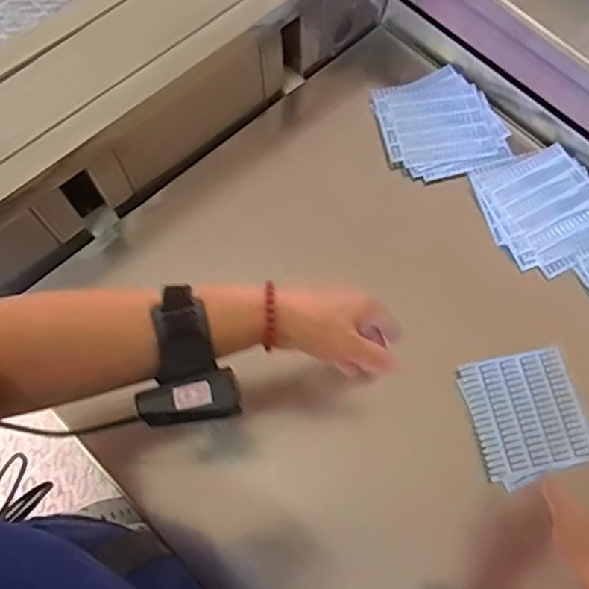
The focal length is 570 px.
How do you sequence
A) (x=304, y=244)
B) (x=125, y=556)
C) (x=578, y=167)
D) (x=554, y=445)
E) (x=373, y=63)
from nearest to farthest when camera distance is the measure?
(x=125, y=556) → (x=554, y=445) → (x=578, y=167) → (x=373, y=63) → (x=304, y=244)

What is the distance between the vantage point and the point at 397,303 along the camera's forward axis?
0.989m

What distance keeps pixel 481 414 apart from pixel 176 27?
0.477 meters

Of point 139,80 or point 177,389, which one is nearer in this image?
point 177,389

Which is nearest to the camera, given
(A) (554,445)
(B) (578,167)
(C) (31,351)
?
(C) (31,351)

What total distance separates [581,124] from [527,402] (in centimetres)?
32.1

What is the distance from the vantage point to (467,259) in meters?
0.946

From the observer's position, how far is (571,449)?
0.514 metres

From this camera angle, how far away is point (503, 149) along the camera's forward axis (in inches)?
25.59

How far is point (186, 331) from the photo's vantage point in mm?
412

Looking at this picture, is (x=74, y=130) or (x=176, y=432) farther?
(x=176, y=432)

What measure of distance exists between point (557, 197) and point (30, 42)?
0.564m

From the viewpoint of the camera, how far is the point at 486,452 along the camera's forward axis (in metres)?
0.526

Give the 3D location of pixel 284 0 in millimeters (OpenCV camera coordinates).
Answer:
(-10, -303, 593)

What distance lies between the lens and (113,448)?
26.32 inches

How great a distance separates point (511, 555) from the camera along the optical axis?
60.1 cm

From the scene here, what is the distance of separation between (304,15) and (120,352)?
42.9 cm

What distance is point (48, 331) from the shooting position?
15.14 inches

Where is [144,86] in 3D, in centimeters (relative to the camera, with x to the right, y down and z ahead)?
(-14.0, -19.5, 54.8)

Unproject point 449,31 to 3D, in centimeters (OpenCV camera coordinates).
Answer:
(18.6, -31.5, 67.7)

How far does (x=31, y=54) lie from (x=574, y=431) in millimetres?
628

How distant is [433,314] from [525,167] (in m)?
0.388

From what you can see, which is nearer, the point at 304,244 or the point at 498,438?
the point at 498,438
